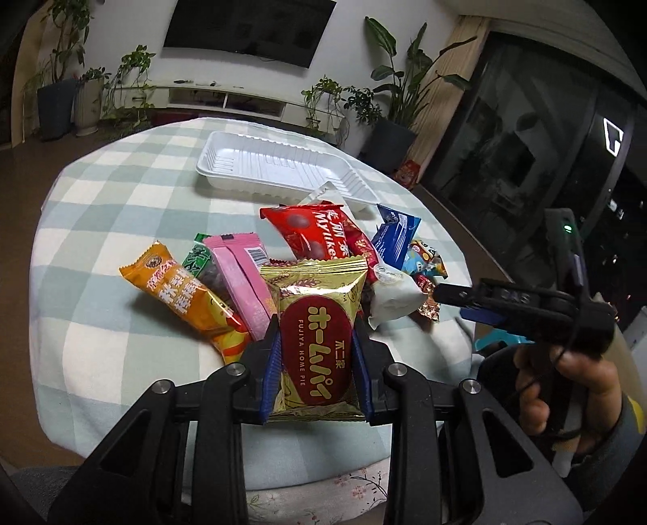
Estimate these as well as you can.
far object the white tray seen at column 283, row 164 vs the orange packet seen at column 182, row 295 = The white tray
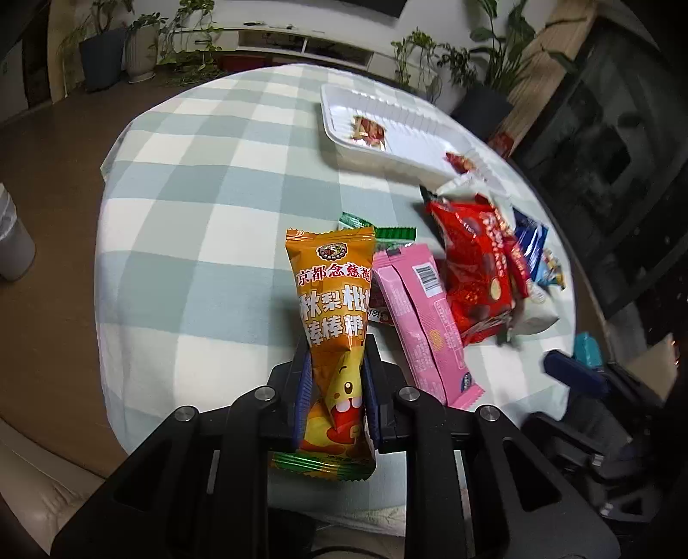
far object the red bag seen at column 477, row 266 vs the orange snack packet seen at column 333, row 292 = The red bag
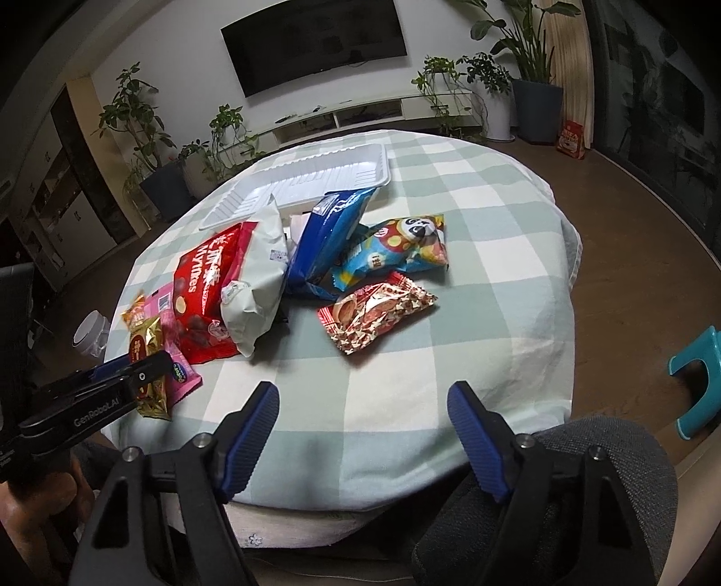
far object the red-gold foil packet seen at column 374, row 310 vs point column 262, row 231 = Point column 262, row 231
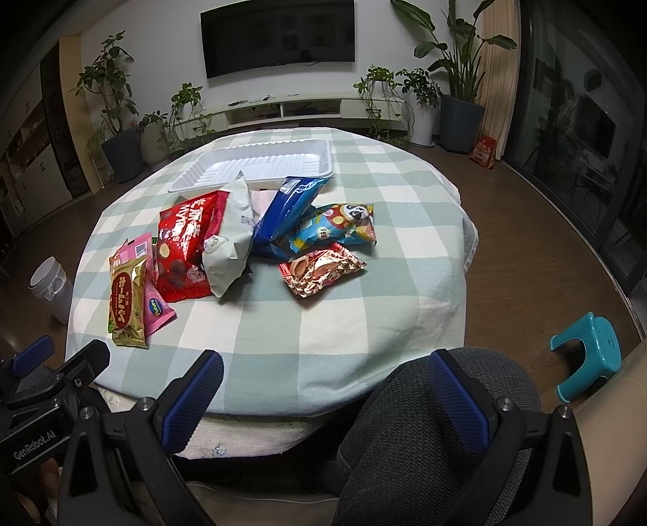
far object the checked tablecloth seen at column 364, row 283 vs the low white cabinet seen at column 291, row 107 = The low white cabinet
